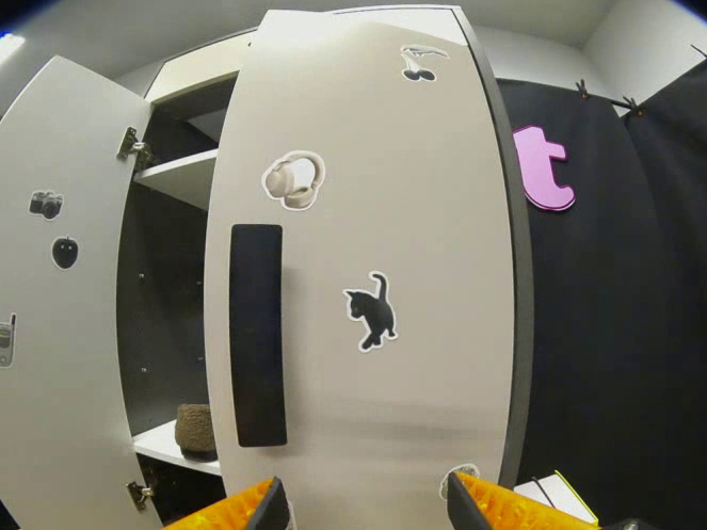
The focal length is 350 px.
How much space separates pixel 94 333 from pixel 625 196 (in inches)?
44.79

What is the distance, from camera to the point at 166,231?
53.9 cm

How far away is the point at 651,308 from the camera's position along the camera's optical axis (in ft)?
1.92

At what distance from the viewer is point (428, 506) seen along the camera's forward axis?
254 millimetres

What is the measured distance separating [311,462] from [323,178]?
0.31 metres

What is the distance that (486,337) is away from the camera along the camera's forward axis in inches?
11.07

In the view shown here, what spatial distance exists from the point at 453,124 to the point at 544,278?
47.9cm

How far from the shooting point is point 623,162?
693mm

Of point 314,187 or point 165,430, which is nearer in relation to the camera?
point 314,187

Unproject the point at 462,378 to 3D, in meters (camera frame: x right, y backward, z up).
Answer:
(0.098, -0.276, -0.112)

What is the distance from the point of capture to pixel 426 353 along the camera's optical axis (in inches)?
11.16

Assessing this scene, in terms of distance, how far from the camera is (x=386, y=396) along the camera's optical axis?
0.915 feet

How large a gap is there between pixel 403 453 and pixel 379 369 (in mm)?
98

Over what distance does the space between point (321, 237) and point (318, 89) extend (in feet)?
0.68

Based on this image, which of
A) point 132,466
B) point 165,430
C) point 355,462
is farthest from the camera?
point 165,430

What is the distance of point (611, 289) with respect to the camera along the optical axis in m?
0.62

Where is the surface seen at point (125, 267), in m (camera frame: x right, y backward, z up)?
(-0.343, -0.432, 0.012)

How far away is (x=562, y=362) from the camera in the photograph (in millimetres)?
595

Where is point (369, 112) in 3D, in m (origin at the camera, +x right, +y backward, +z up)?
(0.016, -0.332, 0.187)

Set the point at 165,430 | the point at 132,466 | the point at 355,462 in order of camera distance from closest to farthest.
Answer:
the point at 355,462 < the point at 132,466 < the point at 165,430

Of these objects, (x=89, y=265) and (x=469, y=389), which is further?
(x=89, y=265)

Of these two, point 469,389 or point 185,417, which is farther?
point 185,417

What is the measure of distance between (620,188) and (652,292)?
0.32 metres
